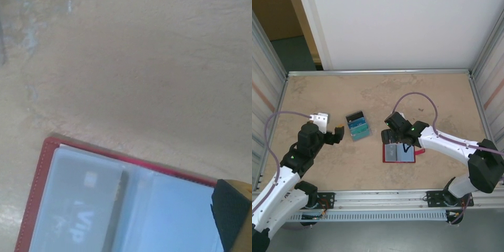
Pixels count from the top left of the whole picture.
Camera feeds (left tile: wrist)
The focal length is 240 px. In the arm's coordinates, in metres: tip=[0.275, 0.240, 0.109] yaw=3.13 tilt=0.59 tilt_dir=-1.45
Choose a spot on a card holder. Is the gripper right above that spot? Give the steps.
Card holder: at (91, 198)
Where the gripper would land: (114, 162)
Error right in the picture ≈ -0.017 m
Error up in the picture ≈ -0.026 m
Picture right, in the arm's axes = (cos(yaw), sin(yaw)) = (cos(3.13), sin(3.13)) = (-1.000, 0.012)
Picture up, in the arm's axes = (-sin(yaw), cos(yaw)) = (-0.012, -1.000)
Move = error right * picture right + error up * picture up = -0.017 * (-1.000, 0.012) + (-0.026) * (-0.012, -1.000) = (0.017, 0.026) m
New position = tip + move = (0.275, 0.240) + (0.017, 0.026) = (0.292, 0.266) m
Distance to move = sqrt(0.017^2 + 0.026^2) = 0.031 m
Lined up (within 0.02 m)? 0.031 >= 0.02, so no
